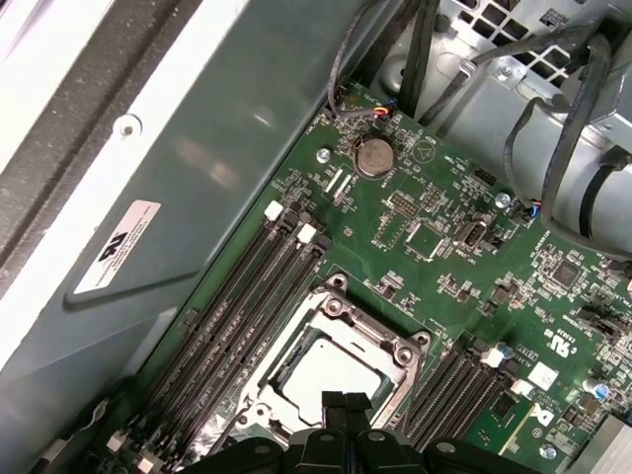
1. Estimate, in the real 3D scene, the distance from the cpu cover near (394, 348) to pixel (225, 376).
~3.7 inches
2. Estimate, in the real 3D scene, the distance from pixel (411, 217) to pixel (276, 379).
~4.5 inches
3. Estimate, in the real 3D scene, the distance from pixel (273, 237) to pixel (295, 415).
~3.8 inches
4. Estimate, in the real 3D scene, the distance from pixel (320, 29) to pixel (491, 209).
~5.2 inches
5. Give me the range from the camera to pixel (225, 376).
~8.5 inches
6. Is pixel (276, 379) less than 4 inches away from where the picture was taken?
no
